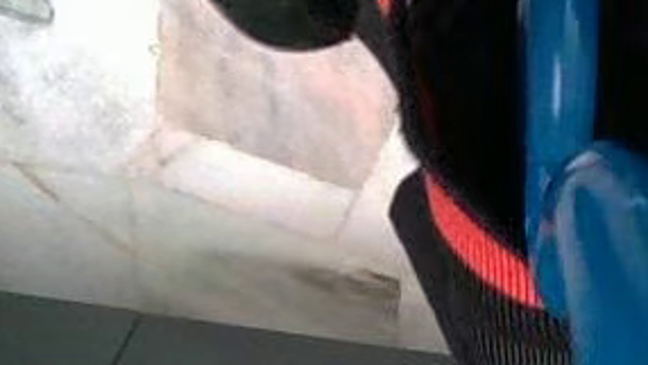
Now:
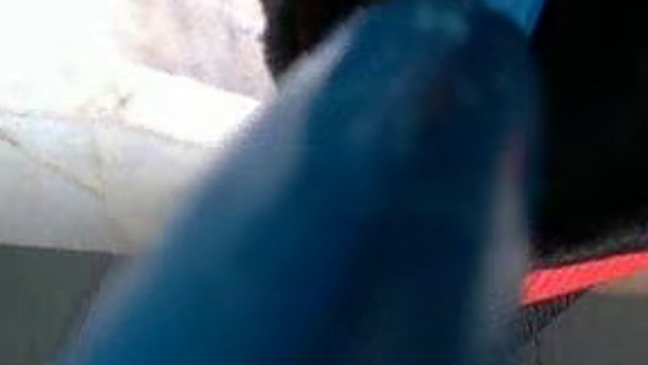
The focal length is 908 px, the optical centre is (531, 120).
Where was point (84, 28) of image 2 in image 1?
[134, 91]
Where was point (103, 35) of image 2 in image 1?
[151, 98]
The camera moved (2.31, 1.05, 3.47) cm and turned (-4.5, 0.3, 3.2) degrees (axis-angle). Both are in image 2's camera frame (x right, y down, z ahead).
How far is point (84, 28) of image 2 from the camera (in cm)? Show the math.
Match in image 1: (134, 91)
Lens distortion: small
With the camera's turn undone = (134, 91) rotated by (4.5, -0.3, -3.2) degrees = (123, 42)
Disparity in x = 123 - 84 = 39 px
Pixels from centre = 123 - 531 = -408 px
Depth = (focal length * move right - pixels from centre * move ahead) / disparity = (908 * 2.31 - (-408) * 3.47) / 39 = (2097.48 - (-1415.76)) / 39 = 3513.24 / 39 = 90.1 cm
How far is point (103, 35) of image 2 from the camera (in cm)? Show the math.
Match in image 1: (151, 98)
Lens distortion: small
With the camera's turn undone = (151, 98) rotated by (4.5, -0.3, -3.2) degrees = (141, 48)
Disparity in x = 141 - 103 = 38 px
Pixels from centre = 141 - 531 = -390 px
Depth = (focal length * move right - pixels from centre * move ahead) / disparity = (908 * 2.31 - (-390) * 3.47) / 38 = (2097.48 - (-1353.3)) / 38 = 3450.78 / 38 = 90.8 cm
